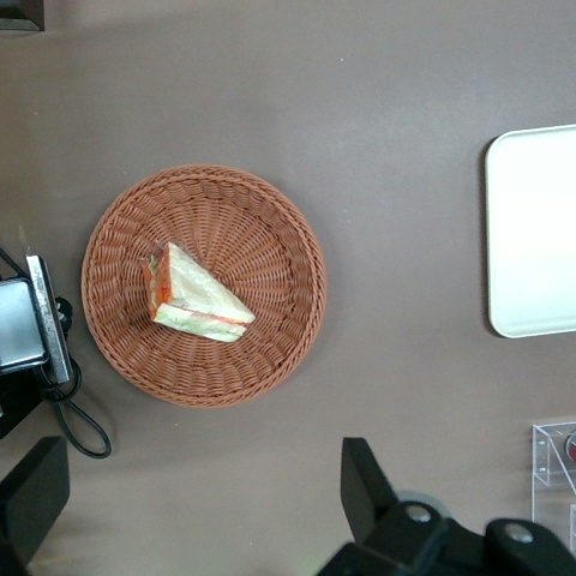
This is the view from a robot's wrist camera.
I'm trying to tell which is farther from the camera, the sandwich at (198, 297) or the tray at (558, 229).
=> the tray
How long is the sandwich at (198, 297), measured along its longest visible side?
=> 13.8 cm
